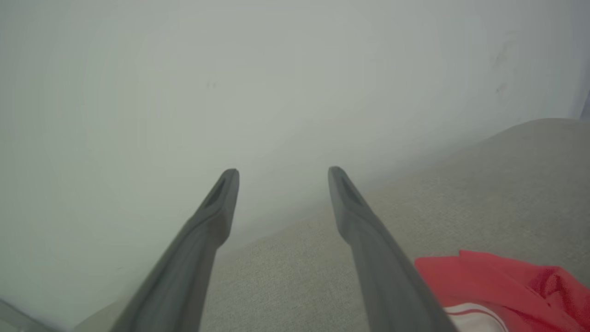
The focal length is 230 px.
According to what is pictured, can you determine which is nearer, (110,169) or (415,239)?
(415,239)

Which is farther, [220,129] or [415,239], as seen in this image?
[220,129]

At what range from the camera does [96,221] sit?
1.512 feet

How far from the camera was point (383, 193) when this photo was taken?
0.42 metres

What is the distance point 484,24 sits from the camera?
0.52 metres

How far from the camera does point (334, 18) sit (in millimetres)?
429

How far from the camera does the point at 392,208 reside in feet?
1.23

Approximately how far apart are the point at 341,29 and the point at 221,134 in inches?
12.57

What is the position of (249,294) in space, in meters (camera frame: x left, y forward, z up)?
(0.063, 0.310, -0.188)

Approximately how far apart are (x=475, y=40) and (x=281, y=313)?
723 millimetres

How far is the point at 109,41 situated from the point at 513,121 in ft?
3.50

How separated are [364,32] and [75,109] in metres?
0.56

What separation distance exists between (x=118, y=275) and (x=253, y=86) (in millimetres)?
563

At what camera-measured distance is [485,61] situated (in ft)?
1.86

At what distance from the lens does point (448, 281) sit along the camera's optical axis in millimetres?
210

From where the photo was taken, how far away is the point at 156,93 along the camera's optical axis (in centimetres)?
39.7

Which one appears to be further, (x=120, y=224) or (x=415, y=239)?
(x=120, y=224)

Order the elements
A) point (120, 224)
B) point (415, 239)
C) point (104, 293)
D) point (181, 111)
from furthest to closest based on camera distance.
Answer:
1. point (104, 293)
2. point (120, 224)
3. point (181, 111)
4. point (415, 239)

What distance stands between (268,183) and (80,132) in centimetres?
36.9

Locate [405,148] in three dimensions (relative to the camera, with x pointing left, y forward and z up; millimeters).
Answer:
(-305, 611, 31)

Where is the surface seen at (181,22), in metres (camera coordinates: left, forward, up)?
(0.187, 0.366, 0.229)

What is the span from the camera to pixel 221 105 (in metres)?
0.44

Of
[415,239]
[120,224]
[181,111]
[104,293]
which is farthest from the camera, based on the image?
[104,293]
